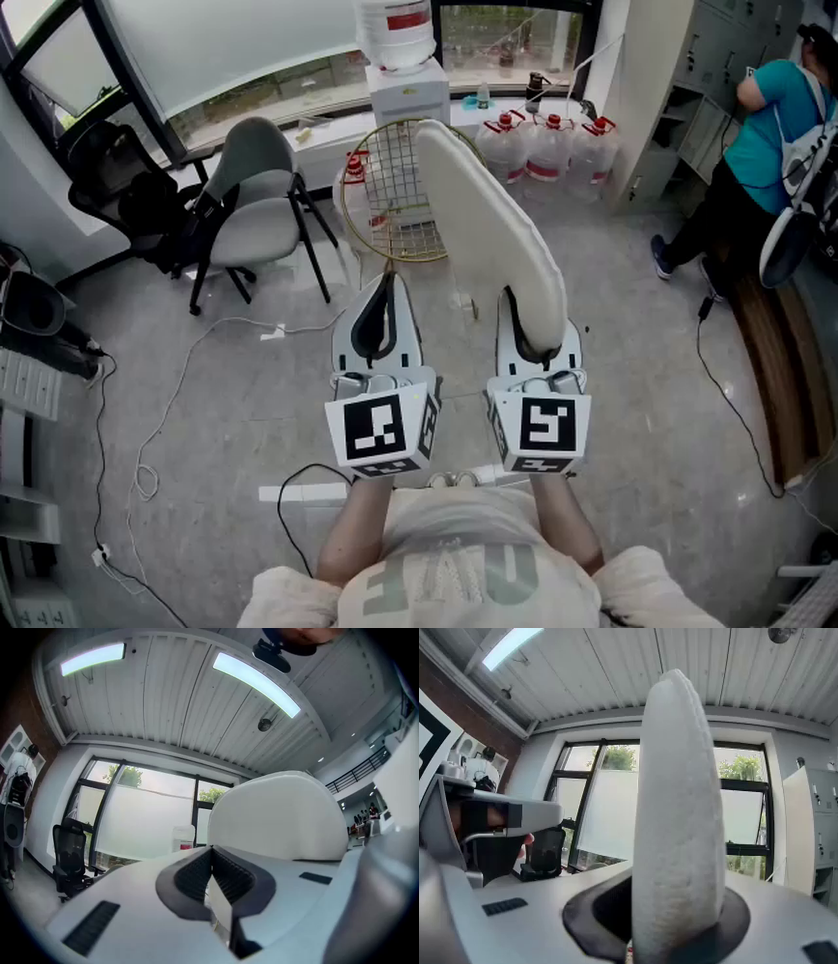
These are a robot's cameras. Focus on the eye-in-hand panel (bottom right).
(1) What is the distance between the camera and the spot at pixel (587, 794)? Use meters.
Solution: 2.248
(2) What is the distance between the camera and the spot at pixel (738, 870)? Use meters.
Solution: 1.373
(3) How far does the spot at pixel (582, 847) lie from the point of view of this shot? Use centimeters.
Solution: 214.8
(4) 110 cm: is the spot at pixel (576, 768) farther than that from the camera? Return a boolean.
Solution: true
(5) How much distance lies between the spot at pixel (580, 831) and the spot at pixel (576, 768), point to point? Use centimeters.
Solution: 120.5
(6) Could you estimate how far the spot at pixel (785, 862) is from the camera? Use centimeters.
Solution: 86.2
